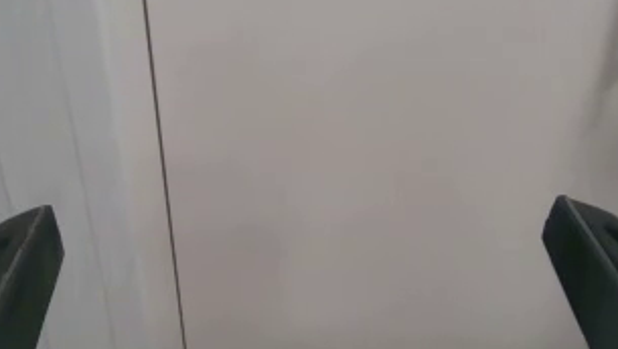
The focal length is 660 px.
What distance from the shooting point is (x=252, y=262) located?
0.590m

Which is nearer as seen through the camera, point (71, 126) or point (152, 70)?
point (71, 126)

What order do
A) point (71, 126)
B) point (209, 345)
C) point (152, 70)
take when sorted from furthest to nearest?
point (209, 345) > point (152, 70) > point (71, 126)

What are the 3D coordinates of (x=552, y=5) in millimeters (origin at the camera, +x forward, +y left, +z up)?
(500, -172, 119)

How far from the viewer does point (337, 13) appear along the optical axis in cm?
49.1

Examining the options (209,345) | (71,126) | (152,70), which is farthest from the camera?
(209,345)

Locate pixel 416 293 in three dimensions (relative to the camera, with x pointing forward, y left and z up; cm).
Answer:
(61.6, -9.9, -11.1)

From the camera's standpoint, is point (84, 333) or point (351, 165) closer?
point (84, 333)

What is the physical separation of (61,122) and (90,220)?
83 mm

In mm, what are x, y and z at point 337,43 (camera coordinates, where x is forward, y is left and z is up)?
(502, -19, 95)

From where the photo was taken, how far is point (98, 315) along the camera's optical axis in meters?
0.465

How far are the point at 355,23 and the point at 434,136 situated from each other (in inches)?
4.48

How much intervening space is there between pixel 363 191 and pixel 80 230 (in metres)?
0.242

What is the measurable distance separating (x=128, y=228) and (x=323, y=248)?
17.2 cm

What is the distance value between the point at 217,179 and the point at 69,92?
0.171 m

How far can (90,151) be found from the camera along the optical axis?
0.443m

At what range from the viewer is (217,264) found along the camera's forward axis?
589 mm

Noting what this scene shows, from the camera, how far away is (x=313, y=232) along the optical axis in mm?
578

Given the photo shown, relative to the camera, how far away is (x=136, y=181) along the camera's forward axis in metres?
0.544

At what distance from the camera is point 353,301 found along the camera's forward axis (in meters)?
0.615

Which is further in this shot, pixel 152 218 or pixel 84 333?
pixel 152 218

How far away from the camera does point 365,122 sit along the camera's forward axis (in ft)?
1.748

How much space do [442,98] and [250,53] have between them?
15.3 centimetres
